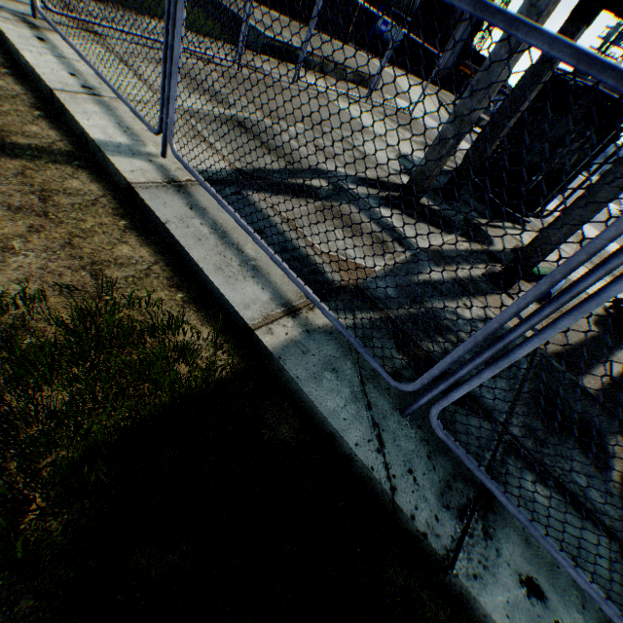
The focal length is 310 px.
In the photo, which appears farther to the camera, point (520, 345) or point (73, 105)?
point (73, 105)

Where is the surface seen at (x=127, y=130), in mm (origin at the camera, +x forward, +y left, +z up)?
(3664, 2170, 2124)

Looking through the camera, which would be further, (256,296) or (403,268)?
(403,268)

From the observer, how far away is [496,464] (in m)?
2.55

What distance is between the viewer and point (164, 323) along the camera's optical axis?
2.22 metres

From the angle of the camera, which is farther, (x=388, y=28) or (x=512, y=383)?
(x=388, y=28)

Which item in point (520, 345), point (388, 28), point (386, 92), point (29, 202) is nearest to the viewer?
point (520, 345)

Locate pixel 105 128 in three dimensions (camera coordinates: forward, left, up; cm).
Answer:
(351, 232, 206)

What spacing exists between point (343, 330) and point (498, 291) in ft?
11.6

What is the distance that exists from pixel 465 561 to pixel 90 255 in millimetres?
3468

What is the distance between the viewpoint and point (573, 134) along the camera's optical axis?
6715mm

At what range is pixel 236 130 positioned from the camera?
16.2 feet

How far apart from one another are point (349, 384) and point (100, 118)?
162 inches

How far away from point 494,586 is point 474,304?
317cm

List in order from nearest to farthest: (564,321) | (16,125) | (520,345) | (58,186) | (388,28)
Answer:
(564,321) < (520,345) < (58,186) < (16,125) < (388,28)

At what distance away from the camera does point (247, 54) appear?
8.84 m

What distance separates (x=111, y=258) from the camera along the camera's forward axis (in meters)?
2.60

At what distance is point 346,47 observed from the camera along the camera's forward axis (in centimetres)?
1791

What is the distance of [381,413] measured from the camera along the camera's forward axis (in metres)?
2.43

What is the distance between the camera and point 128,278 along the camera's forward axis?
253 cm

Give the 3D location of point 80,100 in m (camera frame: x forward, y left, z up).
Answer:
(3.69, 2.74, 2.50)

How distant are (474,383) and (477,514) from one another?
3.24 ft

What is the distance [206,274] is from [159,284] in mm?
397
